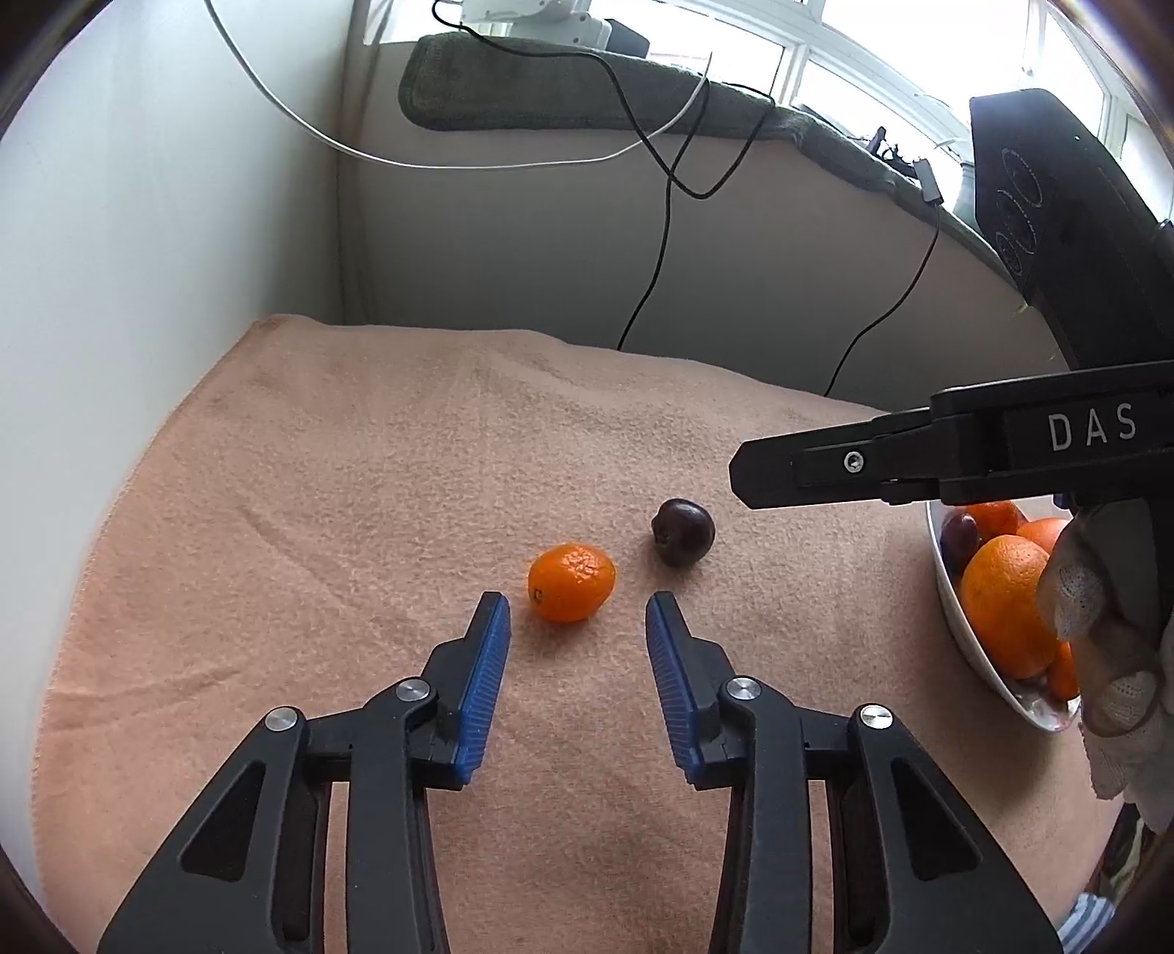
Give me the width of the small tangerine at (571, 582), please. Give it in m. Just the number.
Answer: 0.028
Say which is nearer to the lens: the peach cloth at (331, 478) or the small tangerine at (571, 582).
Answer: small tangerine
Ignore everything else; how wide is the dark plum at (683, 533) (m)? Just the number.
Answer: 0.024
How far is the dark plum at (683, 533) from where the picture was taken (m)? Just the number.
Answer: 0.158
